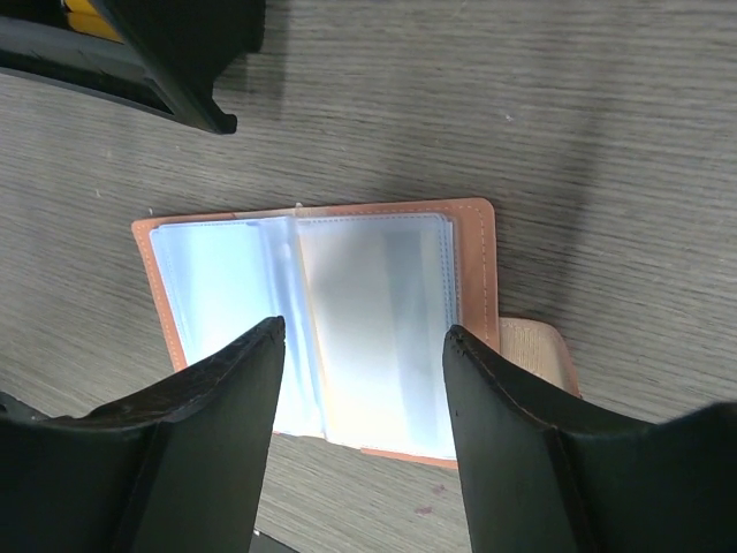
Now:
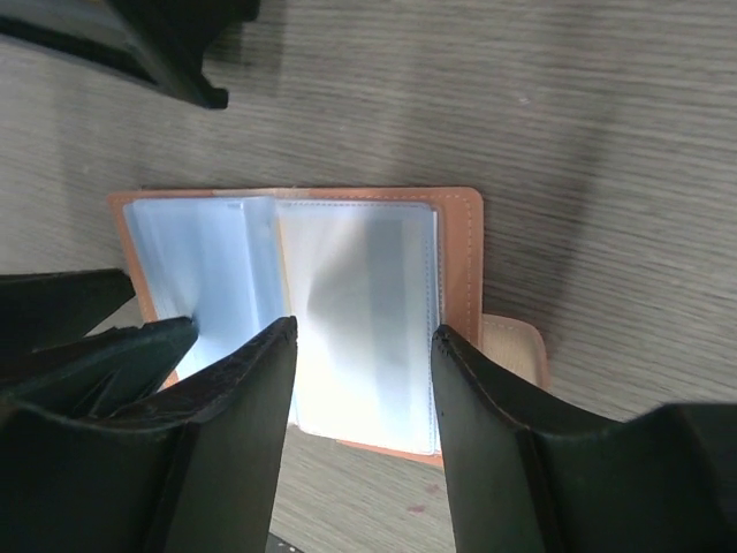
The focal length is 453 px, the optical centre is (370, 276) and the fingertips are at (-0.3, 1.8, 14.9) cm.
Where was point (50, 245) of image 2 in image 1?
[62, 267]
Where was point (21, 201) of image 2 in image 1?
[34, 225]
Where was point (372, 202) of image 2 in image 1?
[388, 215]
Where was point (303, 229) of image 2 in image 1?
[322, 245]
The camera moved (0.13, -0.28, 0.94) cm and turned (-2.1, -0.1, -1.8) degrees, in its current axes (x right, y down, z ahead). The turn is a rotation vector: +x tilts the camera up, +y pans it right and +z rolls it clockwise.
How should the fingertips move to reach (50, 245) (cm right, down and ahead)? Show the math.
Same point in image 1: (62, 267)
Lens distortion: small, but the point shifts too little to triangulate reliably
Estimated depth ≈ 23.8 cm
Right of the camera ≈ -17.1 cm
Down from the camera ≈ -1.6 cm
From the fingertips = (right, down, depth) − fingertips = (-17.1, -1.6, 23.8) − (-0.3, 1.8, 14.9) = (-16.8, -3.4, 8.9) cm
Would the fingertips close on that exact spot? no
